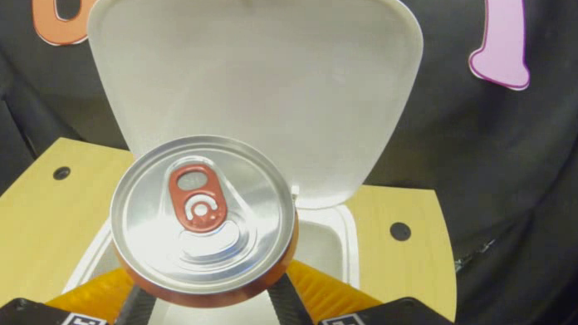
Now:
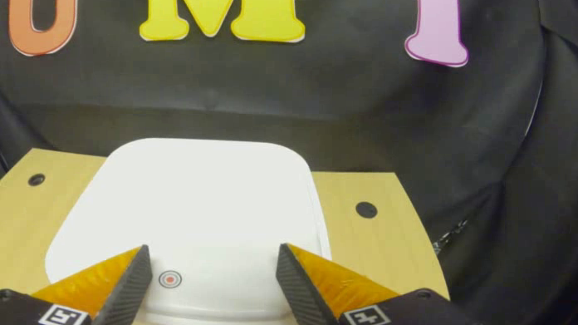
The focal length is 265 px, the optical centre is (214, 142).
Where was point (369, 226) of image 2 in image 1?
[399, 250]
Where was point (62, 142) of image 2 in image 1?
[90, 133]
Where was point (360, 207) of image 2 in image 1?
[395, 228]
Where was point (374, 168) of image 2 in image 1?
[415, 184]
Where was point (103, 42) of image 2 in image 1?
hidden
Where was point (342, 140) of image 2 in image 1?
[388, 154]
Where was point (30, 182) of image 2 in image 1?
[55, 175]
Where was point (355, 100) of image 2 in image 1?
[407, 115]
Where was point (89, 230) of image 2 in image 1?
hidden
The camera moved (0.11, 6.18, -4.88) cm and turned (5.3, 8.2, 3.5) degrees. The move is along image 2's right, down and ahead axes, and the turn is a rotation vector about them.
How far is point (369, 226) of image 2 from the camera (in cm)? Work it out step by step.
Same point in image 1: (399, 250)
Lens distortion: too large to triangulate
Depth by eye ≈ 46.5 cm
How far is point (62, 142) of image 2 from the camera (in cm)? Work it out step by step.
Same point in image 1: (90, 133)
Lens distortion: too large to triangulate
Depth by eye ≈ 71.0 cm
